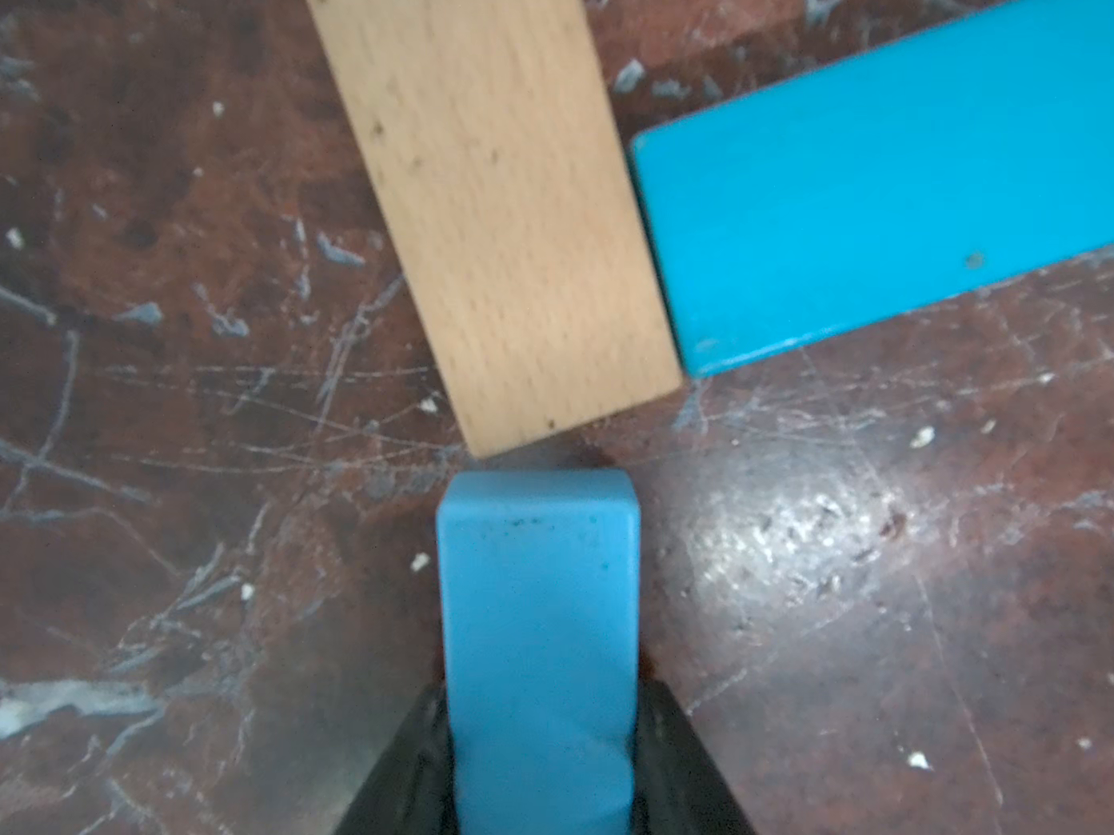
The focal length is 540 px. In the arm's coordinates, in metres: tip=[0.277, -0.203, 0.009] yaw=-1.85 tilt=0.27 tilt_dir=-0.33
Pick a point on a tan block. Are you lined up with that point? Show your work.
Tan block: at (494, 177)
Going straight down, the gripper lands at: (543, 709)
Gap right in the picture ≈ -0.005 m
Gap up in the picture ≈ 0.081 m
Picture right, in the arm's axes = (cos(yaw), sin(yaw)) = (cos(-1.85), sin(-1.85)) = (-0.276, -0.961)
Picture up, in the arm's axes = (-sin(yaw), cos(yaw)) = (0.961, -0.276)
Move = gap right × picture right + gap up × picture up = -0.005 × (-0.276, -0.961) + 0.081 × (0.961, -0.276) = (0.079, -0.018) m
New position = tip + move = (0.277, -0.203) + (0.079, -0.018) = (0.356, -0.221) m
Distance to move = √(0.079² + (-0.018)²) = 0.081 m
Lined up (within 0.02 m)? 0.081 ≥ 0.02, so no
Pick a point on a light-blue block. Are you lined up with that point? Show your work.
Light-blue block: at (534, 635)
Going straight down, the gripper lands at: (543, 709)
Gap right in the picture ≈ -0.001 m
Gap up in the picture ≈ 0.022 m
Picture right, in the arm's axes = (cos(yaw), sin(yaw)) = (cos(-1.85), sin(-1.85)) = (-0.276, -0.961)
Picture up, in the arm's axes = (-sin(yaw), cos(yaw)) = (0.961, -0.276)
Move = gap right × picture right + gap up × picture up = -0.001 × (-0.276, -0.961) + 0.022 × (0.961, -0.276) = (0.021, -0.005) m
New position = tip + move = (0.277, -0.203) + (0.021, -0.005) = (0.298, -0.208) m
Distance to move = √(0.021² + (-0.005)²) = 0.022 m
Lined up (within 0.02 m)? 0.022 ≥ 0.02, so no
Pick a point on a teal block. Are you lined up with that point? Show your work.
Teal block: at (941, 151)
Going straight down, the gripper lands at: (543, 709)
Gap right in the picture ≈ 0.048 m
Gap up in the picture ≈ 0.082 m
Picture right, in the arm's axes = (cos(yaw), sin(yaw)) = (cos(-1.85), sin(-1.85)) = (-0.276, -0.961)
Picture up, in the arm's axes = (-sin(yaw), cos(yaw)) = (0.961, -0.276)
Move = gap right × picture right + gap up × picture up = 0.048 × (-0.276, -0.961) + 0.082 × (0.961, -0.276) = (0.066, -0.069) m
New position = tip + move = (0.277, -0.203) + (0.066, -0.069) = (0.343, -0.272) m
Distance to move = √(0.066² + (-0.069)²) = 0.095 m
Lined up (within 0.02 m)? 0.095 ≥ 0.02, so no
